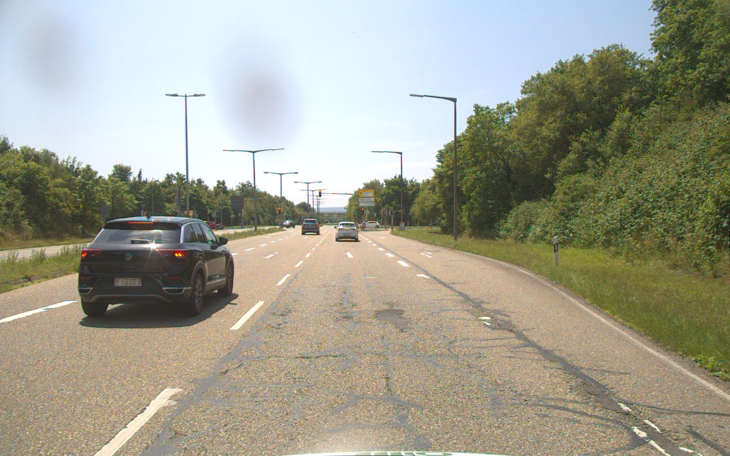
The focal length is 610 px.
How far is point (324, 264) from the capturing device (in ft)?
68.4

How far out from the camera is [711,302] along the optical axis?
34.5 ft

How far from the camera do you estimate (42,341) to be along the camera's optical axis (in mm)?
7561

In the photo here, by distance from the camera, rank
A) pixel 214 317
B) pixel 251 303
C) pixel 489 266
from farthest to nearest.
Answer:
pixel 489 266, pixel 251 303, pixel 214 317

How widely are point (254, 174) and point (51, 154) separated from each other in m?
20.2

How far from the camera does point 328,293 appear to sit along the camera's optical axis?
12.7 meters

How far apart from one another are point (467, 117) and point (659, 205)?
28.9 metres

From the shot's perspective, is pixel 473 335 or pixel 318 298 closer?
pixel 473 335

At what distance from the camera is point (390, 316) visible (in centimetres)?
970

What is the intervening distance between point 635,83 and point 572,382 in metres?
39.6

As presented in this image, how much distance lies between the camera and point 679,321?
7963 mm

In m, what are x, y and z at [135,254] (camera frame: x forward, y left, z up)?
(8.62, 3.31, -0.41)

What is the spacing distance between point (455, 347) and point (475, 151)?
4679 centimetres

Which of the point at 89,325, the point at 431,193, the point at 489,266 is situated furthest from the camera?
the point at 431,193

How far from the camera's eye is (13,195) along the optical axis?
155 feet

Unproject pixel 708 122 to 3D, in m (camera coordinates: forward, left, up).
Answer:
(22.47, -12.37, 3.54)

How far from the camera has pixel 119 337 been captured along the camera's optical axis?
25.8ft

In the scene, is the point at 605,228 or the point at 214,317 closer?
the point at 214,317

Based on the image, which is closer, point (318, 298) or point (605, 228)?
point (318, 298)

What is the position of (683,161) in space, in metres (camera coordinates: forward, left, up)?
(22.74, -11.59, 2.23)

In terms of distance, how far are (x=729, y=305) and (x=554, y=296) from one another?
9.99 feet

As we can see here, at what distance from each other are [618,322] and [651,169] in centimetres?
1833

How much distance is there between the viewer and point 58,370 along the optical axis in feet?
20.2
